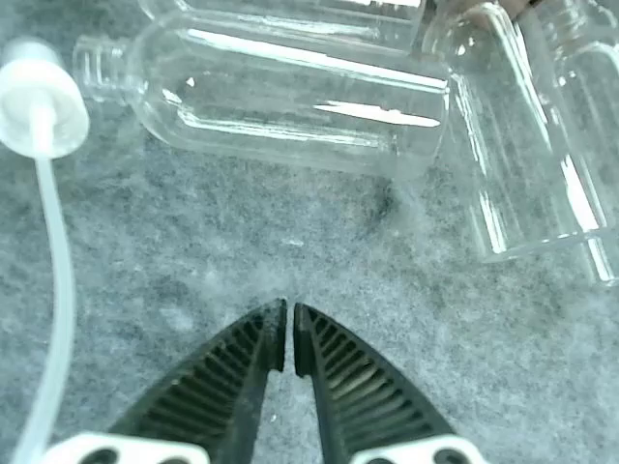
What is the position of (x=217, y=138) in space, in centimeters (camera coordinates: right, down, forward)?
(-3.7, -3.4, 15.6)

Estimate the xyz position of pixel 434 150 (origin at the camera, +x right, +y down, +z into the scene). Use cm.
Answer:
(4.6, -3.3, 17.3)

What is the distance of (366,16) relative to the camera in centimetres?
18.0

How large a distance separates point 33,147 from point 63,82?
21 mm

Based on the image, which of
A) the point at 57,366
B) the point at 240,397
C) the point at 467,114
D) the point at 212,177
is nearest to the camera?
the point at 240,397

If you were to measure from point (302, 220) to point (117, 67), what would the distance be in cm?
8.5

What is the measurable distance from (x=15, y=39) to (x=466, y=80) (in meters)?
0.17

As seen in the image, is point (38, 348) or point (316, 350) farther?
point (38, 348)

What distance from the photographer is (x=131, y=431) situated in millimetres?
77

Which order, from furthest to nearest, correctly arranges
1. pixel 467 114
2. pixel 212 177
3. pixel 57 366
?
pixel 467 114
pixel 212 177
pixel 57 366

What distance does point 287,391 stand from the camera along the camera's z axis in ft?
0.47

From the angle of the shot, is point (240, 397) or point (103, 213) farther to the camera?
point (103, 213)

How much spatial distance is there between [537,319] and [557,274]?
0.02m

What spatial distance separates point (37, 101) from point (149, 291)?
0.211 ft

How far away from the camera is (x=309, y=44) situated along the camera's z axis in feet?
0.56

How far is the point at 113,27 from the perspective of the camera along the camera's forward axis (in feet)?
0.52

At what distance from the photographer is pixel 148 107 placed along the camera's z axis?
0.15 metres

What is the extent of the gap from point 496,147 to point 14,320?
7.16 inches

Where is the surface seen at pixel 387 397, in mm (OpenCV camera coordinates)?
(14, 33, 88)

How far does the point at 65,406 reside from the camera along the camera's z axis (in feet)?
0.42

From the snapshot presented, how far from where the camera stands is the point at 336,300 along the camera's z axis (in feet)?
0.50

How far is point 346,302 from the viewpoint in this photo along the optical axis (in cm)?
15.2

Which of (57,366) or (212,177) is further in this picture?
(212,177)
